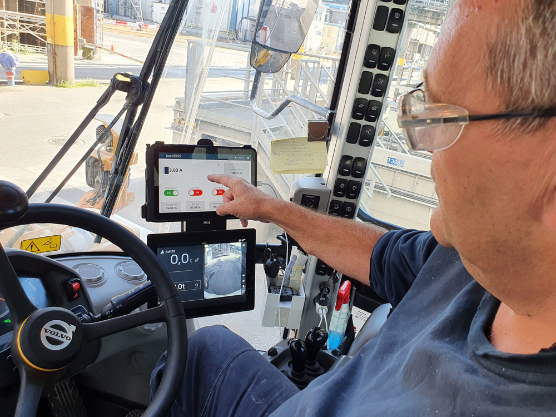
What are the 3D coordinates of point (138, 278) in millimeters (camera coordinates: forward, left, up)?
(1412, 468, -237)

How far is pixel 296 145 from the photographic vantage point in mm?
1486

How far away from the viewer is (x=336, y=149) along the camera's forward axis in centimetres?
157

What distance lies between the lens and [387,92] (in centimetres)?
149

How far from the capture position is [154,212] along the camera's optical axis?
1.25 m

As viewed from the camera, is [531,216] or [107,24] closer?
[531,216]

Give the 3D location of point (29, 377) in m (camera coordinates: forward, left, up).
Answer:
(0.89, 0.53, -0.36)

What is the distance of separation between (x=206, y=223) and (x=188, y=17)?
614mm

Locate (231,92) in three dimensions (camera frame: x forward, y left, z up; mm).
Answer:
(1509, 167, 417)

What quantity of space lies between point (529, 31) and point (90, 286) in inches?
50.5

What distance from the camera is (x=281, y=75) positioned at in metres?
1.54

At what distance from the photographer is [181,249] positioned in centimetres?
131

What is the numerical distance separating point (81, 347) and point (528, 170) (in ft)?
3.17

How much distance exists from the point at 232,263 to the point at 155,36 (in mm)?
728

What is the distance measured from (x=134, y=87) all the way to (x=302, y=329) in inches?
50.3

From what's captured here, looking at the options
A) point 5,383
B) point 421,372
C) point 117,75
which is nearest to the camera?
point 421,372

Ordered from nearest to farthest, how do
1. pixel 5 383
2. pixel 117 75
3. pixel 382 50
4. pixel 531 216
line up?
pixel 531 216
pixel 5 383
pixel 117 75
pixel 382 50

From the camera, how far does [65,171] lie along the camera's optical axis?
3.99 feet

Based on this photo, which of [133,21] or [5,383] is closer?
[5,383]

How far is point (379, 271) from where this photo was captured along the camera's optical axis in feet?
3.81

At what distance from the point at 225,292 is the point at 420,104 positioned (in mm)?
977

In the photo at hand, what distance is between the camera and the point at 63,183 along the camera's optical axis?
1222mm
